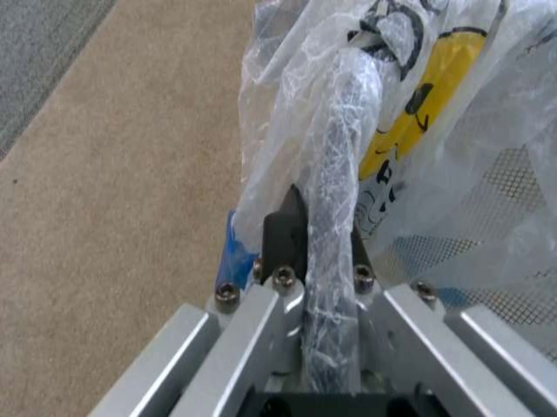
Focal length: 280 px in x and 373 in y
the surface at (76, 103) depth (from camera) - 46.7 cm
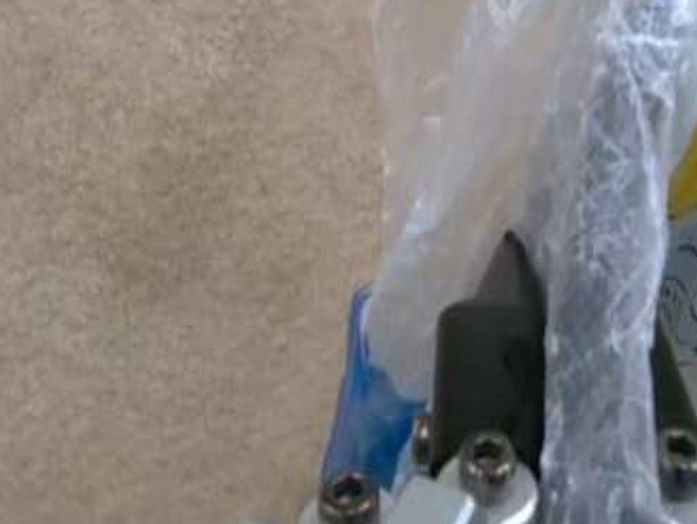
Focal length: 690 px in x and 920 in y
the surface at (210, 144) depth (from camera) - 44.3 cm
